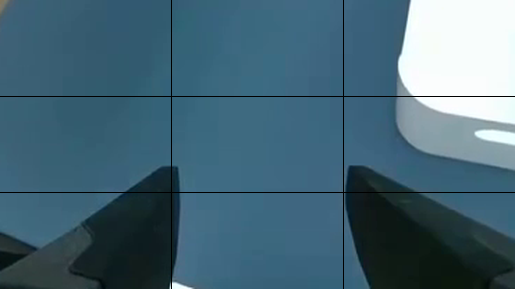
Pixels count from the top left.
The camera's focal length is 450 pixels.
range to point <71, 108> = 32.7 cm
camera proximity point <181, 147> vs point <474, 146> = point <474, 146>
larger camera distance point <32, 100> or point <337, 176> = point <32, 100>
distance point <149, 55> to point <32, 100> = 9.9 cm
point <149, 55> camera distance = 33.2 cm
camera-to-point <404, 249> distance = 8.1 cm
